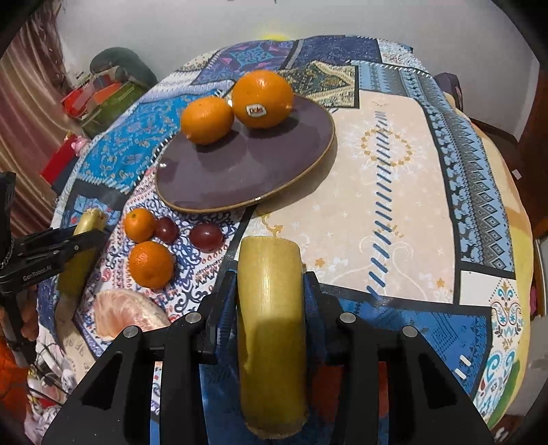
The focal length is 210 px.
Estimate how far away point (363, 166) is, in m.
0.170
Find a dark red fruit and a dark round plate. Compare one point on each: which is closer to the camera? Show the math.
Dark red fruit: at (206, 237), depth ≈ 15.0 cm
Dark round plate: at (242, 169), depth ≈ 19.2 cm
Comparison: 15.0 < 19.2
Answer: dark red fruit
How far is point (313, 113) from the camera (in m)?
0.198
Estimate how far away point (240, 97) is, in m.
0.182
